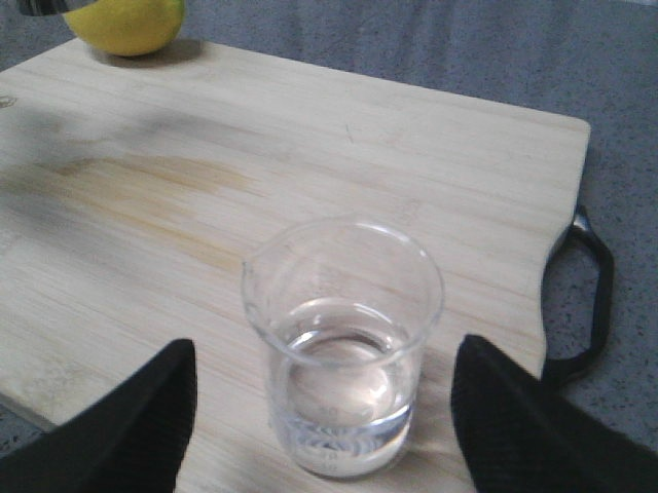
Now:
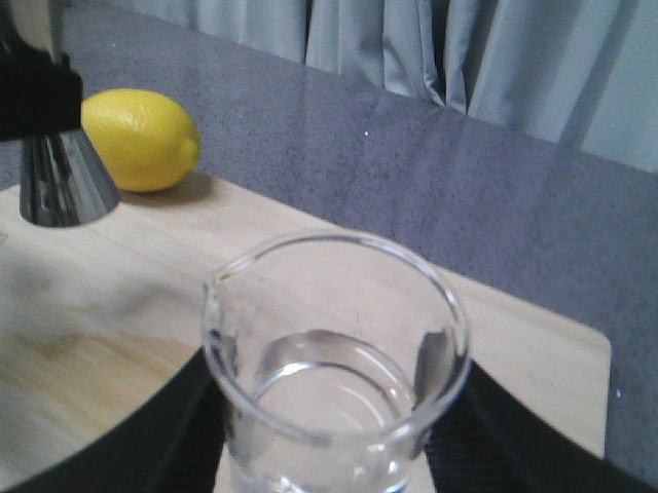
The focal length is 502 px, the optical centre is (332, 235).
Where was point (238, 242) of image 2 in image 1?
[228, 86]
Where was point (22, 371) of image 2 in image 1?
[43, 185]
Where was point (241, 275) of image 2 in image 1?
moved
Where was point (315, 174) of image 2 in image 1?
[303, 37]
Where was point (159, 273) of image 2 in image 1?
[157, 113]
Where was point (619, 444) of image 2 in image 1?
[598, 206]
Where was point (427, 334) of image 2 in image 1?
moved
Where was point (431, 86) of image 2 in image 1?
out of view
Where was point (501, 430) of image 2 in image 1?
on the gripper
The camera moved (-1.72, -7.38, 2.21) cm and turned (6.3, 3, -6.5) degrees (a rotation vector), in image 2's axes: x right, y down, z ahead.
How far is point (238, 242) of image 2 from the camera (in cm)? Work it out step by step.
In image 1: (228, 86)
Lens distortion: small
Without the rotation = (228, 86) rotated by (-6.3, -3, 6.5) degrees = (218, 131)
Shift in y = 131 - 242 = -111 px
Pixels from centre = 131 - 235 = -104 px
Depth = (focal length × move down - pixels from centre × move ahead) / shift = (502 × (-7.38) - (-104) × 2.21) / (-111) = (-3704.76 - (-229.84)) / (-111) = -3474.92 / (-111) = 31.3 cm
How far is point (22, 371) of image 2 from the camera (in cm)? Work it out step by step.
In image 1: (43, 185)
Lens distortion: small
Without the rotation = (43, 185) rotated by (-6.3, -3, 6.5) degrees = (14, 205)
Shift in y = 205 - 371 = -166 px
Pixels from centre = 205 - 235 = -30 px
Depth = (focal length × move down - pixels from centre × move ahead) / shift = (502 × (-7.38) - (-30) × 2.21) / (-166) = (-3704.76 - (-66.3)) / (-166) = -3638.46 / (-166) = 21.9 cm
